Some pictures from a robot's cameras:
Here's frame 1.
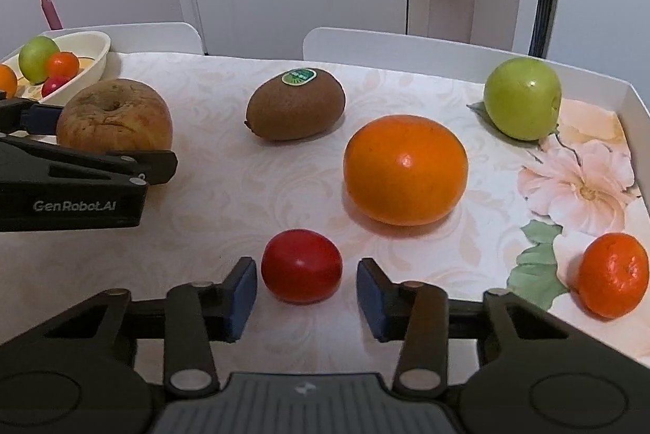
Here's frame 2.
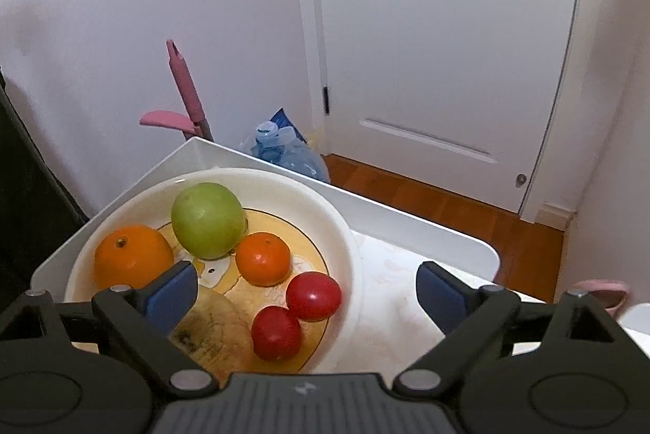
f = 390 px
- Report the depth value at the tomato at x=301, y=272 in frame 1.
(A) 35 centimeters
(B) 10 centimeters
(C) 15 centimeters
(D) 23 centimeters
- (C) 15 centimeters
